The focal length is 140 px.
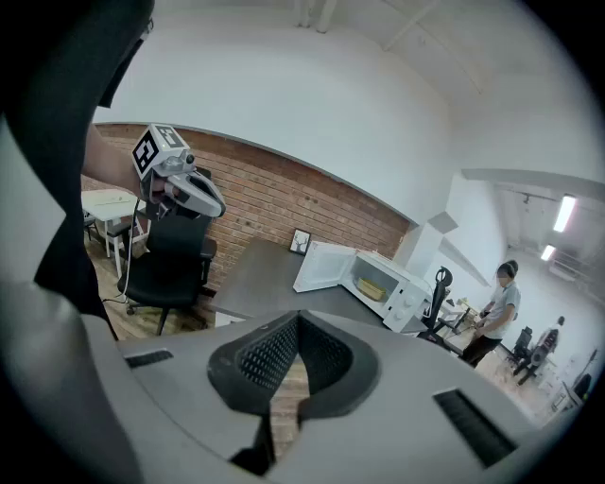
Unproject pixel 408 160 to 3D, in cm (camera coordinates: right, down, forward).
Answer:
(93.1, -71.1, 98.7)

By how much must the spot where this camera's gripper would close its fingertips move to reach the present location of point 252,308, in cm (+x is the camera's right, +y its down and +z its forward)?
(-16.3, 17.8, 34.1)

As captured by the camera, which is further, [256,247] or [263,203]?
[263,203]

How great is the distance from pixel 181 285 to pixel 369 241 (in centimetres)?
155.2

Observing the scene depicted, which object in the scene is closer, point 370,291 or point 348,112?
point 370,291

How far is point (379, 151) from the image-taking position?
3.082ft

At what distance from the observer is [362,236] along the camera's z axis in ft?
4.266

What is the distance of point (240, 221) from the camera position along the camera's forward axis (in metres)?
1.092

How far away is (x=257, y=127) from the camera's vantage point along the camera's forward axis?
785 mm

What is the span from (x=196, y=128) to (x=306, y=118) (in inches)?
31.45

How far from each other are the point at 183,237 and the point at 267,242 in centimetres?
64.1

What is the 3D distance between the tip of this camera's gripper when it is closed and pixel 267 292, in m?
0.501

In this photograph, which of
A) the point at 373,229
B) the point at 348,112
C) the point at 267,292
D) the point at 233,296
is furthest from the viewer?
the point at 373,229

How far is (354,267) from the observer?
2.801 ft

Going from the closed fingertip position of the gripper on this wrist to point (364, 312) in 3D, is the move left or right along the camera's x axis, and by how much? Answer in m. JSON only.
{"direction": "right", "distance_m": 0.324}

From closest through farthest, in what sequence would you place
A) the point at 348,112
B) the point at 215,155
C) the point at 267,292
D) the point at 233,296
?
the point at 233,296 < the point at 267,292 < the point at 348,112 < the point at 215,155

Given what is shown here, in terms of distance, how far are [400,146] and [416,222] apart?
2.406 feet

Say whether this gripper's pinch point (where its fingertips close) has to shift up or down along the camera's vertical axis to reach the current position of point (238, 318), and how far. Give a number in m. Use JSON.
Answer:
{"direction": "down", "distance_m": 0.199}

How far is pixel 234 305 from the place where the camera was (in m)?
0.427

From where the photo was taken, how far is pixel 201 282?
2.954 ft

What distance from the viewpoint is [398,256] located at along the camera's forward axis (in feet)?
4.582

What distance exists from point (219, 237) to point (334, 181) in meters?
1.054

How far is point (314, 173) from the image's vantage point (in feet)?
3.504

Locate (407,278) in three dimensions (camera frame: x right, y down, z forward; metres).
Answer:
(0.507, 0.180, 0.589)

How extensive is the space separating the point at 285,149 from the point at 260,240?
27.37 inches

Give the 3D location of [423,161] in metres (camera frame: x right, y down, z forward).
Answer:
(1.145, -0.757, 1.005)

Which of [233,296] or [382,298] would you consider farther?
[382,298]
